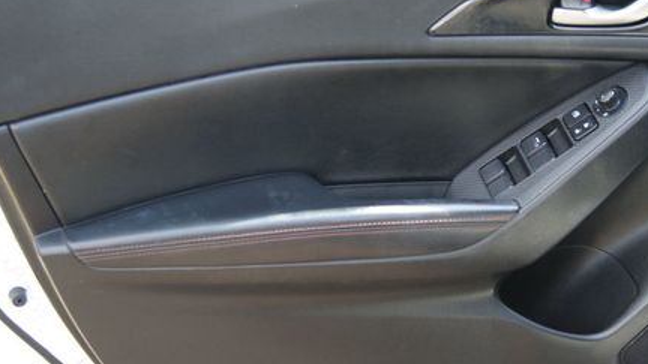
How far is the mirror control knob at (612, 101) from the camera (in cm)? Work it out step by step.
Endpoints: (594, 110), (627, 93)
Physical size ≈ 3.5 cm
Size in the image = √((627 - 594)² + (110 - 93)²) = 37 px
Focal length ≈ 1140 px
Depth = focal length × physical size / size in the image = 1140 × 3.5 / 37 = 107.8 cm
